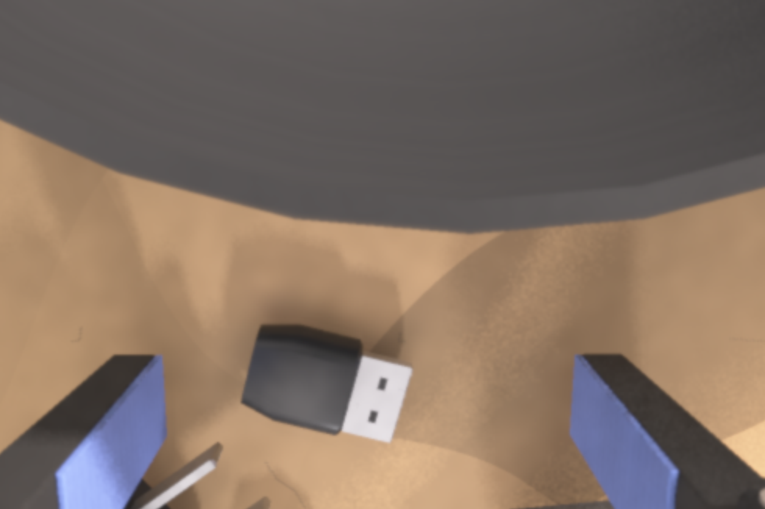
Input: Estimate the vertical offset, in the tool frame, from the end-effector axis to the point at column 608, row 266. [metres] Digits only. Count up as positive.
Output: 0.02
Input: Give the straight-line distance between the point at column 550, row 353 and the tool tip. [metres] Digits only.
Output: 0.03
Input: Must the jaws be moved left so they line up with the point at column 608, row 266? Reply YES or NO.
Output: NO.
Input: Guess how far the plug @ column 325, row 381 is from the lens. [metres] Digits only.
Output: 0.12
